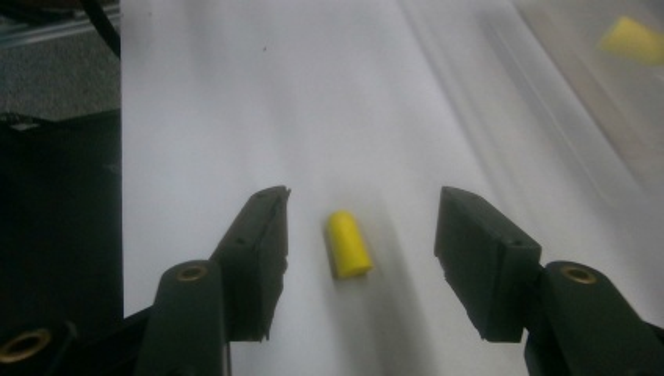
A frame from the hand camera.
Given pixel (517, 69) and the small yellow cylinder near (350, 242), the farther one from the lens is pixel (517, 69).
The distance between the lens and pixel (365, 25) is 18 centimeters.
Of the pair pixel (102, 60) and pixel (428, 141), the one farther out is pixel (102, 60).
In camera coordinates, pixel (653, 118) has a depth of 15 centimeters.
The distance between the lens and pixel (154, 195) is 14 centimeters.
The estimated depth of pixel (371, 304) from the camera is 13 centimeters.
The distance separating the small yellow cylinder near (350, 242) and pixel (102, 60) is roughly 112 centimeters.
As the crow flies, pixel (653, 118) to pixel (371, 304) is 15 centimeters.
